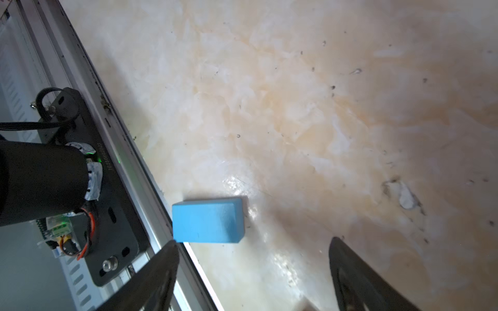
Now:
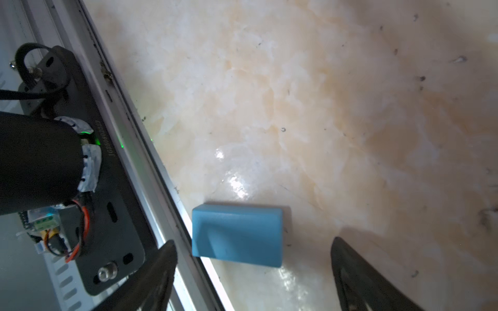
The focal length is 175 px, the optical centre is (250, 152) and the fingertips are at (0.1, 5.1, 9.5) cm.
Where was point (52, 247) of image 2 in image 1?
[66, 250]
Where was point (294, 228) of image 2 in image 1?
[251, 212]
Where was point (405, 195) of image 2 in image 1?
[329, 177]
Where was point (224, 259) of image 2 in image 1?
[199, 242]
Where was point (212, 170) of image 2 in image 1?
[188, 174]
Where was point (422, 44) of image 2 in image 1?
[330, 62]
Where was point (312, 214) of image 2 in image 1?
[264, 200]
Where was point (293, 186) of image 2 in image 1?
[248, 180]
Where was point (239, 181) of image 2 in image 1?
[208, 179]
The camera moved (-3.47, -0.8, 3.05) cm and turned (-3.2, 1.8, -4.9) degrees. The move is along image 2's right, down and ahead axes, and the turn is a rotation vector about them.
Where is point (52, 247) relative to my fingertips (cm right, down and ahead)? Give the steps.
Same point in image 1: (66, 250)
Lens distortion: small
Without the rotation = (66, 250) rotated by (3.2, -1.8, 4.9) degrees = (52, 224)
Shift in y = 224 - 247 = -23 px
Pixels from centre = 224 - 152 = 72 px
Depth = (focal length * move down - pixels from centre * move ahead) / shift = (175 * (-0.8) - 72 * 3.05) / (-23) = (-140 - 219.6) / (-23) = -359.6 / (-23) = 15.6 cm
Right of the camera ≈ -17.7 cm
Down from the camera ≈ 7.9 cm
Offset = (right, down, depth) - fingertips = (-17.7, 7.9, 15.6) - (0.1, 5.1, 9.5) = (-17.8, 2.8, 6.1) cm
Is that point where the fingertips would close? no
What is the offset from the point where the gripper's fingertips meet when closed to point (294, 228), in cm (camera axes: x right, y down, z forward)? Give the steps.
Same point in image 1: (251, 212)
Lens distortion: small
Without the rotation = (251, 212) rotated by (3.2, -1.8, 4.9) degrees = (241, 201)
Shift in x = 241 - 294 = -53 px
Pixels from centre = 241 - 250 = -9 px
Depth = (focal length * move right - pixels from centre * move ahead) / shift = (175 * (-3.47) - (-9) * 3.05) / (-53) = (-607.25 - (-27.45)) / (-53) = -579.8 / (-53) = 10.9 cm
Right of the camera ≈ 2.7 cm
Down from the camera ≈ 4.4 cm
Offset = (right, down, depth) - fingertips = (2.7, 4.4, 10.9) - (0.1, 5.1, 9.5) = (2.6, -0.7, 1.4) cm
Is that point where the fingertips would close? no
